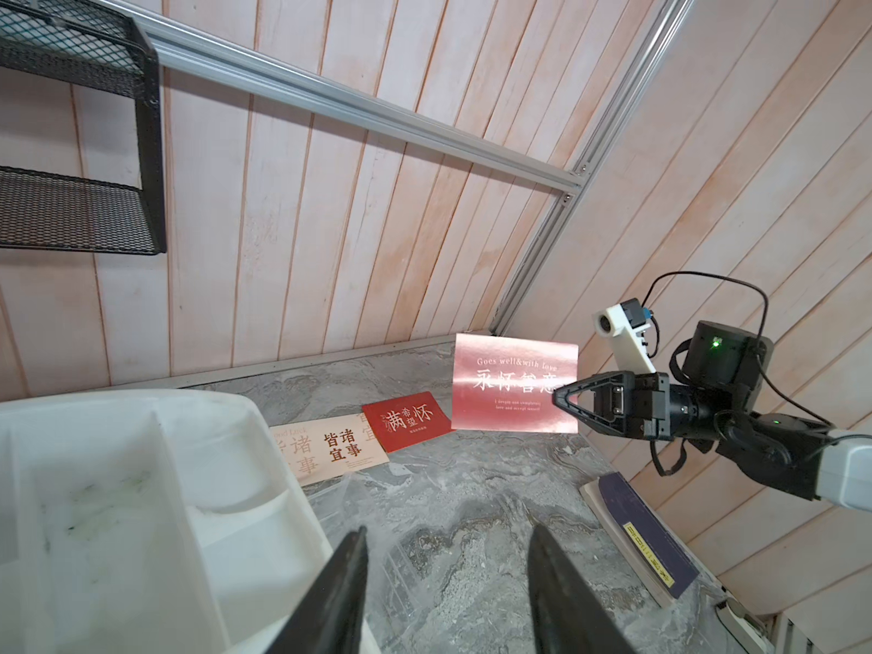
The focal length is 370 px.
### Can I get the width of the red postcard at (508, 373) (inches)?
Roughly 4.8 inches.

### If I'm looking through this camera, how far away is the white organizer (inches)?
Roughly 7.5 inches.

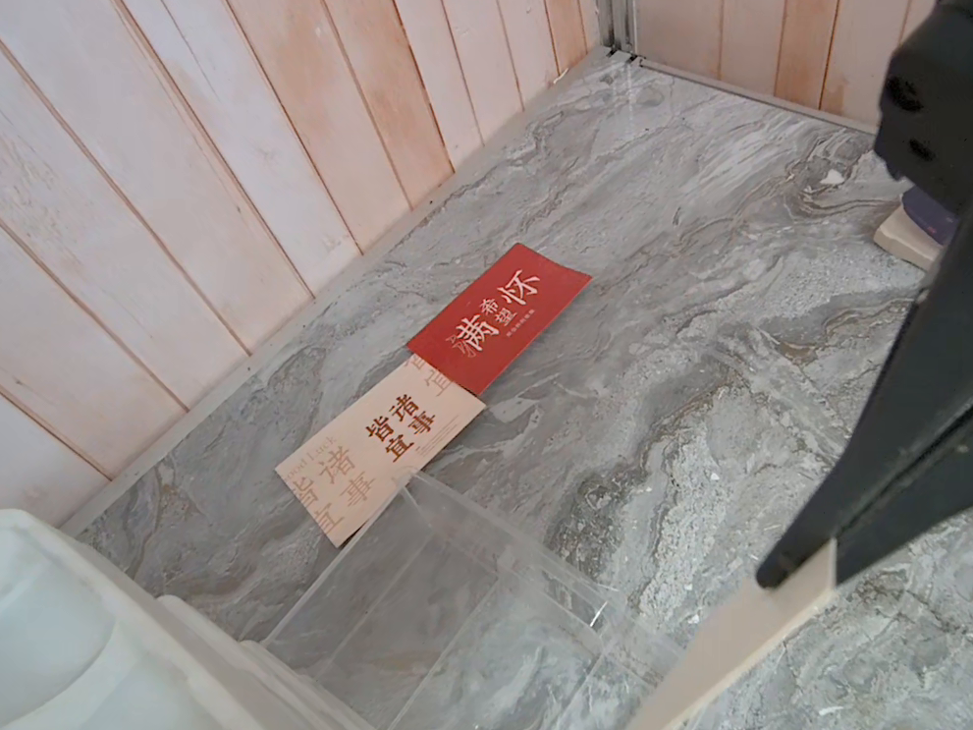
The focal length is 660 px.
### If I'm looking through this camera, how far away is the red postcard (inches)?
Roughly 21.5 inches.

